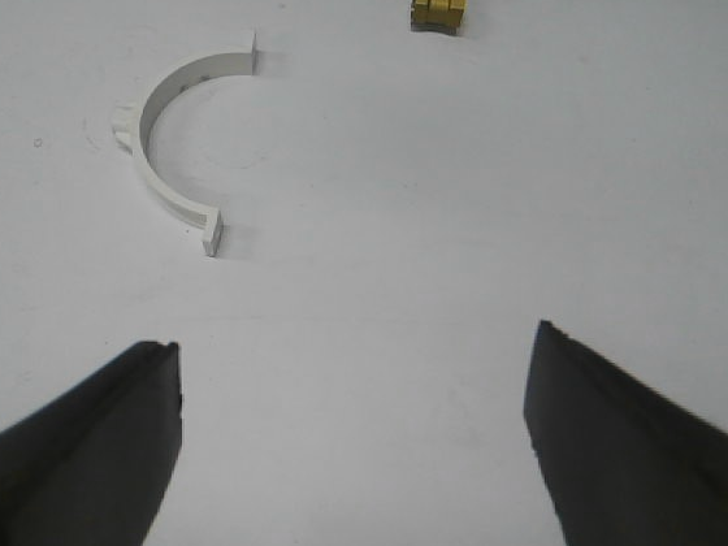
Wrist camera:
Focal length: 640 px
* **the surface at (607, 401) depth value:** 0.09 m
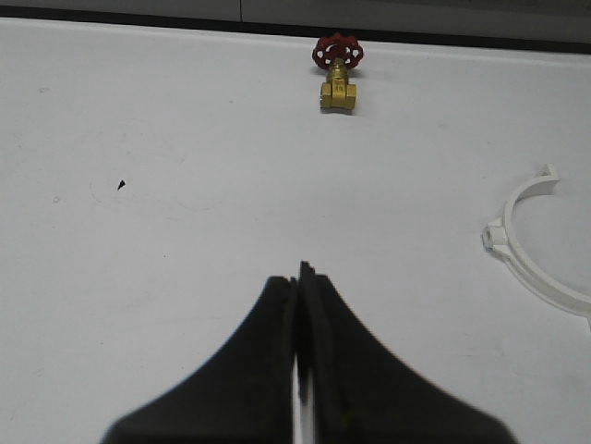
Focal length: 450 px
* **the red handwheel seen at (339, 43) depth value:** 0.47 m
